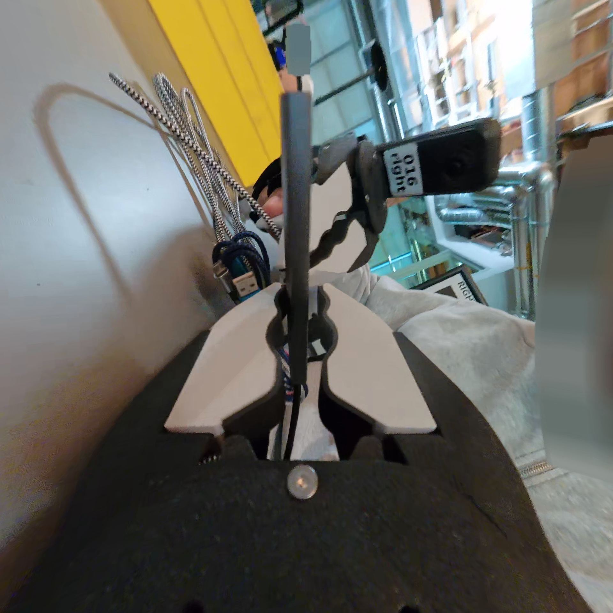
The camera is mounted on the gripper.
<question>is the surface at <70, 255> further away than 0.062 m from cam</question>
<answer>yes</answer>
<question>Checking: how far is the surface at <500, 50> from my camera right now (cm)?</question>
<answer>About 218 cm.</answer>
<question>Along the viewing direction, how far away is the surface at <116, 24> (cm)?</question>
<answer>20 cm, roughly.</answer>
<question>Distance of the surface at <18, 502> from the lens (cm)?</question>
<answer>Maybe 6 cm.</answer>
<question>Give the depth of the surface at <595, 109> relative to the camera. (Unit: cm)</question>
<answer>Its depth is about 204 cm.</answer>
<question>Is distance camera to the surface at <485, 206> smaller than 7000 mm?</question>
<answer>yes</answer>
